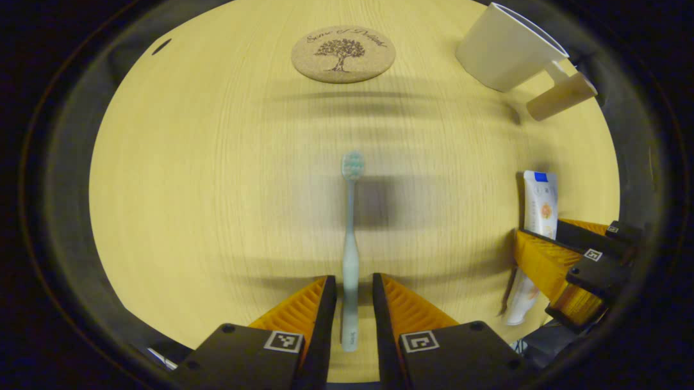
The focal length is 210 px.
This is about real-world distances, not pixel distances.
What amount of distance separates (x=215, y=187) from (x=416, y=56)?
23.5 cm

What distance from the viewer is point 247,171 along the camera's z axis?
15.0 cm

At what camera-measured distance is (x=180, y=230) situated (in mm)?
150

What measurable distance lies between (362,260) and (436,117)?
0.144m

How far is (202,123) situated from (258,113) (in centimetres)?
6.7

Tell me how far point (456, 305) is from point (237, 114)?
28.2 centimetres

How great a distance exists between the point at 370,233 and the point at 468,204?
8.5 cm

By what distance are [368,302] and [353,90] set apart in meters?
0.200

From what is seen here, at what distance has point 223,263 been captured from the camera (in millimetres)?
149

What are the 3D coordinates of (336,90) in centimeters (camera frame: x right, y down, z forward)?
(-0.9, -9.9, 15.1)

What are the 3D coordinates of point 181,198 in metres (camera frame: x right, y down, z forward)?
(-0.162, 0.004, 0.151)

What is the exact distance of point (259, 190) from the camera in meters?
0.150

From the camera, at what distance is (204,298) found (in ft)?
0.487

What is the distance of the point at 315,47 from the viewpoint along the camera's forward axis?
147mm

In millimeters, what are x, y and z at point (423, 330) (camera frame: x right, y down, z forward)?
(36, 74, 72)

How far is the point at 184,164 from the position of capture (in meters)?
0.152

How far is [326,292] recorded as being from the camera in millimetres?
120

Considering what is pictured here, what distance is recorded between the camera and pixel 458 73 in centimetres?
14.9
